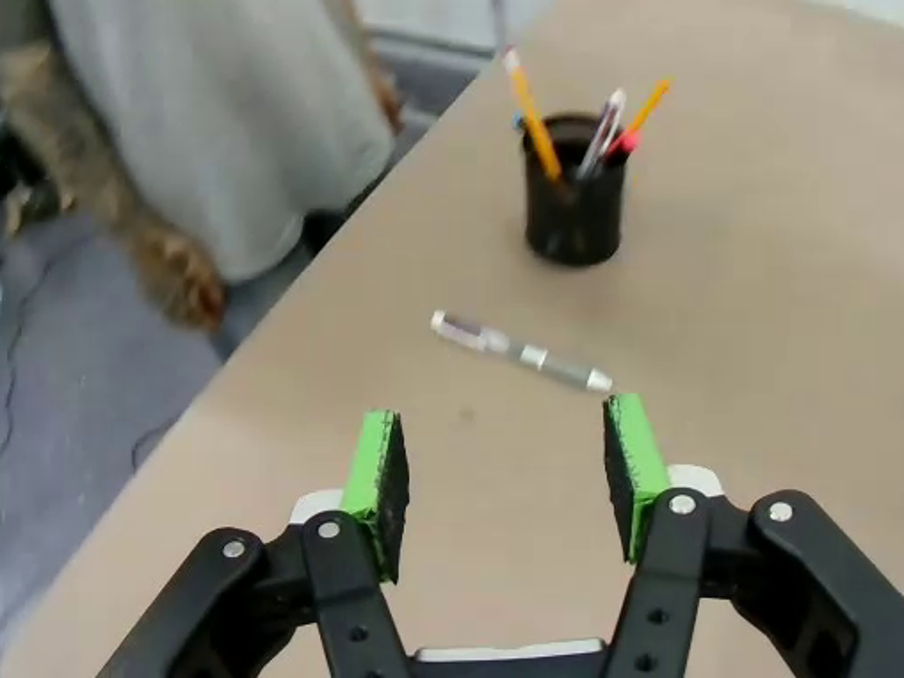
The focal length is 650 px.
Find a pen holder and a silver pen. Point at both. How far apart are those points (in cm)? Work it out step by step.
Pen holder: at (573, 216), depth ≈ 48.5 cm
Silver pen: at (479, 339), depth ≈ 46.7 cm
Gap in the image plane ≈ 11.6 cm
Depth gap = 48.5 - 46.7 = 1.8 cm
Total distance = √(gap in the image plane² + depth gap²) = √(11.6² + 1.8²) = 11.7 cm
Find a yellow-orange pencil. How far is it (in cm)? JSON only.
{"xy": [534, 125], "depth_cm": 47.3}
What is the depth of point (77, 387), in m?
1.492
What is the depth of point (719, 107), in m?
0.653
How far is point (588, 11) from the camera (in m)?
0.812
